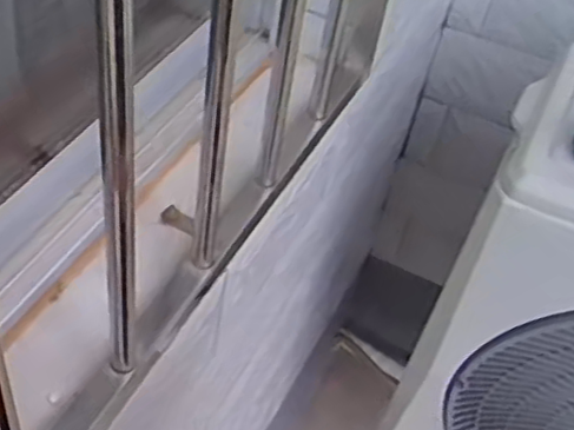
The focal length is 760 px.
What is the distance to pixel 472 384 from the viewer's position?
0.980 m

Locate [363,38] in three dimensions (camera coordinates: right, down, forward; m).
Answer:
(0.082, -0.194, 0.863)

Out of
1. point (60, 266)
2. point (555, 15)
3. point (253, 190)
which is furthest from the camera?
point (555, 15)

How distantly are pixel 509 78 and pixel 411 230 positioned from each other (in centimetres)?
39.0

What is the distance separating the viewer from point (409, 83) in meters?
1.382

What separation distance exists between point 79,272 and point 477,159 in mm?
971

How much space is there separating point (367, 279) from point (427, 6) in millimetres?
644

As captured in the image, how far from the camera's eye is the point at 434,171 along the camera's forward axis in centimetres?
149.6

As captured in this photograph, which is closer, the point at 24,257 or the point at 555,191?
the point at 24,257

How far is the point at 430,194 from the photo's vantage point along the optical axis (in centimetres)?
152.2

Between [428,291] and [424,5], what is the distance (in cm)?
60.9

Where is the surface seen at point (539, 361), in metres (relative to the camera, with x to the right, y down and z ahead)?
(0.283, 0.166, 0.897)

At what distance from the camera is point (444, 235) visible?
5.106ft

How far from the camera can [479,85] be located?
4.358 feet

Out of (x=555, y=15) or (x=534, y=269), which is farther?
(x=555, y=15)

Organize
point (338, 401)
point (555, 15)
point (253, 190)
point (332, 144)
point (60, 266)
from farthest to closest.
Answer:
point (338, 401) > point (555, 15) > point (332, 144) > point (253, 190) > point (60, 266)

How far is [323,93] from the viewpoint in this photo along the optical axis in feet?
2.676

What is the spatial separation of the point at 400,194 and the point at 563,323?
2.336 ft

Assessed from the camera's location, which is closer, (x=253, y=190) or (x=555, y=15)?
(x=253, y=190)

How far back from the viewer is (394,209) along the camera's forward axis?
1.550 meters

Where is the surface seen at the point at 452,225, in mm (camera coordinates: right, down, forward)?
(320, 22, 1547)

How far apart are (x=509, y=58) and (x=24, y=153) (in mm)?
824

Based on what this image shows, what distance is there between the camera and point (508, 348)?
2.976 ft
